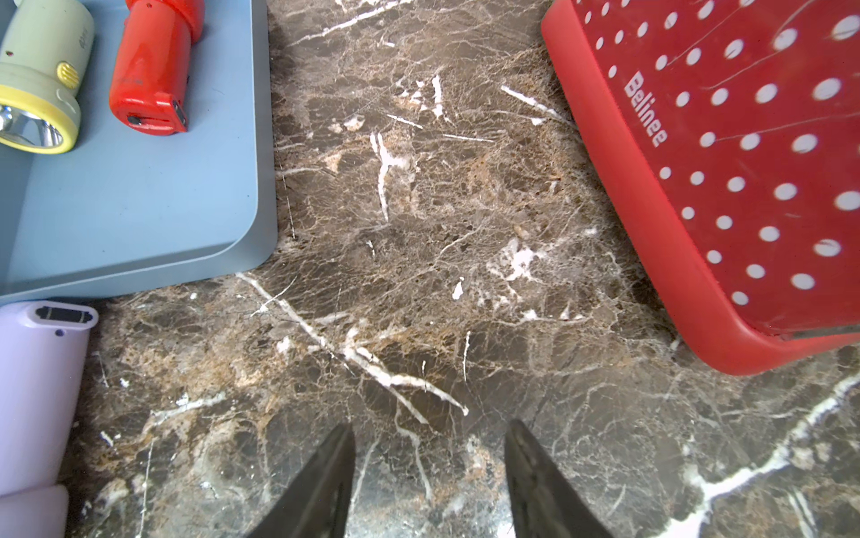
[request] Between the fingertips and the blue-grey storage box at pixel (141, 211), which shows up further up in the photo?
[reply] The blue-grey storage box at pixel (141, 211).
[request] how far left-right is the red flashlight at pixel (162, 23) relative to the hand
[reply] Left by 19.3 cm.
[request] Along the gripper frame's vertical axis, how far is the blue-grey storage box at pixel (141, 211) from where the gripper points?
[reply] Up by 2.7 cm.
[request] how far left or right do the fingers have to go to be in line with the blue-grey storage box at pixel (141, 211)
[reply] Left by 20.1 cm.
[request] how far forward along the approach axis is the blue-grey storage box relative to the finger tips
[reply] About 13.8 cm.
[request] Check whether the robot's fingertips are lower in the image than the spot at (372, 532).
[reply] No.
